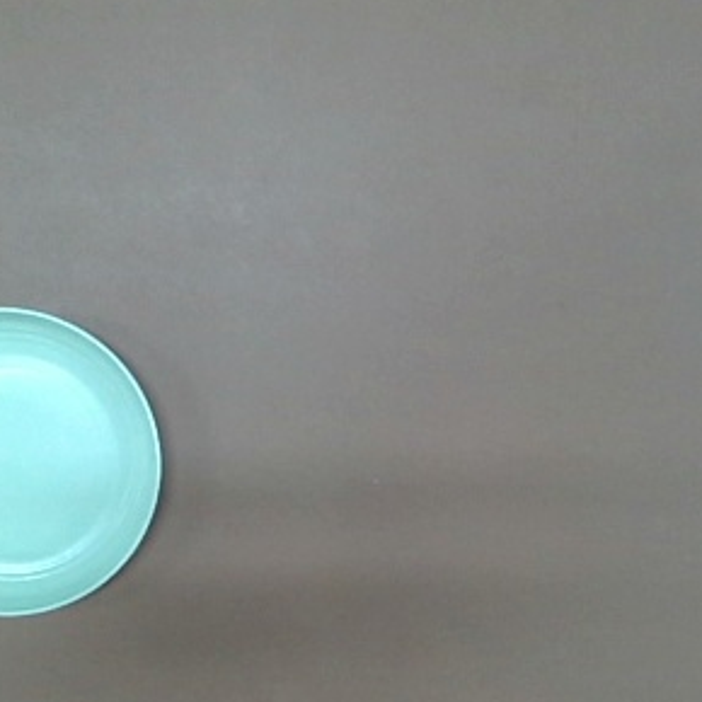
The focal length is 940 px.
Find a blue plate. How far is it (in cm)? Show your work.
Position in the image: (3, 451)
Edge pixels: (3, 308), (3, 613)
Span in pixels = 613 - 308 = 305 px
Real span ≈ 19.7 cm
Distance from the camera = focal length * real span / span in pixels = 940 * 19.7 / 305 = 60.7 cm
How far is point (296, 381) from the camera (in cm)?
62.1
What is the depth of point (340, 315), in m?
0.618
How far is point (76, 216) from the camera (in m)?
0.607
